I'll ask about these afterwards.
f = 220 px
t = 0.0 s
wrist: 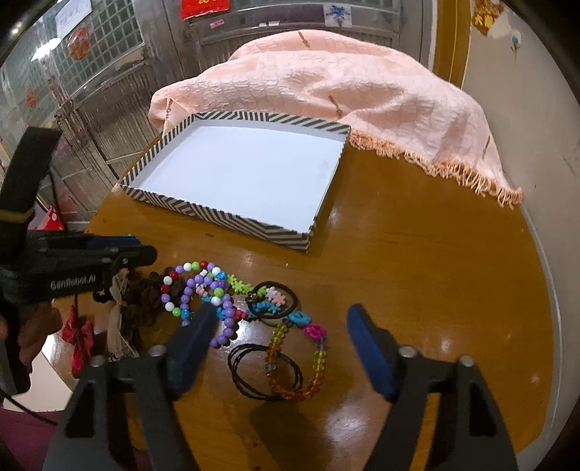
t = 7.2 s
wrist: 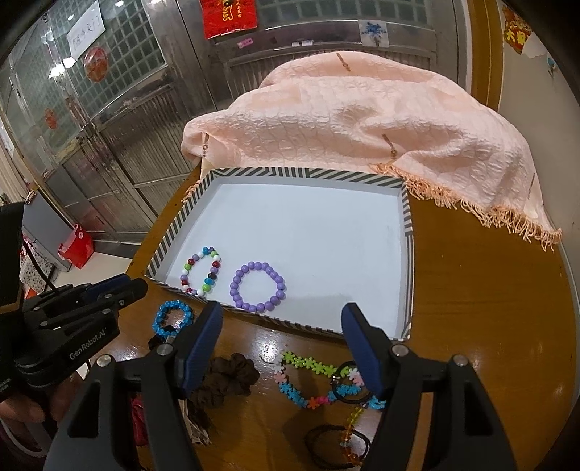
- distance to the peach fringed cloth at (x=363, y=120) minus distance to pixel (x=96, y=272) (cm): -126.8
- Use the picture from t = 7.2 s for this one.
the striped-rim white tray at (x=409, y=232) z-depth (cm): 23.2
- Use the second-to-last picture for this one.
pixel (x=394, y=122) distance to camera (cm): 31.0
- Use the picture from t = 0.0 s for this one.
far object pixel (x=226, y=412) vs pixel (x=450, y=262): pixel (x=450, y=262)
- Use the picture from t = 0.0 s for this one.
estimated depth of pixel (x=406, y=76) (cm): 26.1
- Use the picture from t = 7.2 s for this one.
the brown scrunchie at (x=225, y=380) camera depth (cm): 18.6
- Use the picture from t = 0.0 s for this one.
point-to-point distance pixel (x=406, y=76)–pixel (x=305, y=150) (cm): 25.2
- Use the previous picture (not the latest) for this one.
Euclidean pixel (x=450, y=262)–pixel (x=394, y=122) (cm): 26.0
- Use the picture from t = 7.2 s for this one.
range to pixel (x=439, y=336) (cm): 18.3
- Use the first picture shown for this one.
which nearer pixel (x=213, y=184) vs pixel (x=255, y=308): pixel (x=255, y=308)
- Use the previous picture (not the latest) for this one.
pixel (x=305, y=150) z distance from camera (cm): 33.0
